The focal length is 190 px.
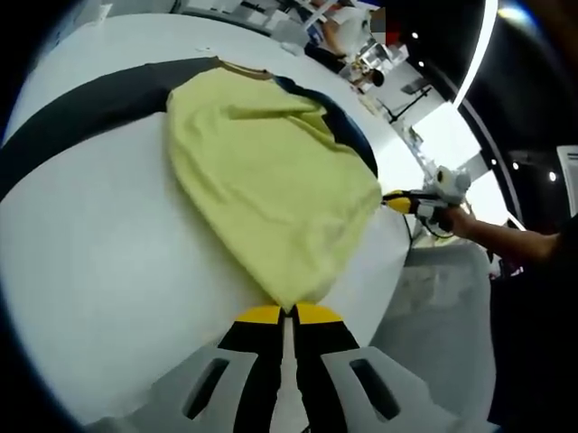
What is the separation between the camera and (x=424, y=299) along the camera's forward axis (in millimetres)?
247

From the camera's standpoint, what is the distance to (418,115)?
382.0cm

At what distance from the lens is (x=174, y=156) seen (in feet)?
0.426

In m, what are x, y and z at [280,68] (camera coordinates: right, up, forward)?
(-0.035, 0.428, 0.432)

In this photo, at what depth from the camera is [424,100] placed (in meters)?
3.633

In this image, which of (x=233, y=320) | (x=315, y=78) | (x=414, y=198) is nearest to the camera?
(x=233, y=320)

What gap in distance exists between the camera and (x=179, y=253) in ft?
0.354

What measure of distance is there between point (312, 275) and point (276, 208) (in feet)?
0.214

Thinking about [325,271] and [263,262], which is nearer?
[263,262]

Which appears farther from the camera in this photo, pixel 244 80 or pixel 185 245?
pixel 244 80

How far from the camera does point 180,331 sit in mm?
85

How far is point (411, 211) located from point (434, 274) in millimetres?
133

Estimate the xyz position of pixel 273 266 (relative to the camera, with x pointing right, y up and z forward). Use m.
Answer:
(-0.014, -0.037, 0.138)

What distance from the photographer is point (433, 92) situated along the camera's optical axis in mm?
3398

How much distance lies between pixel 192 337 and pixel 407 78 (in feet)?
19.490

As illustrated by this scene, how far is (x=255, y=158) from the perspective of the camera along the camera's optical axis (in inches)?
7.33

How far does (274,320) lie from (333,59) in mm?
1783

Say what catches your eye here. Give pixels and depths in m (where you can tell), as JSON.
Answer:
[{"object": "dark band", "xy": [81, 114]}, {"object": "white table", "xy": [98, 271]}, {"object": "shirt", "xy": [270, 180], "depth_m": 0.184}]
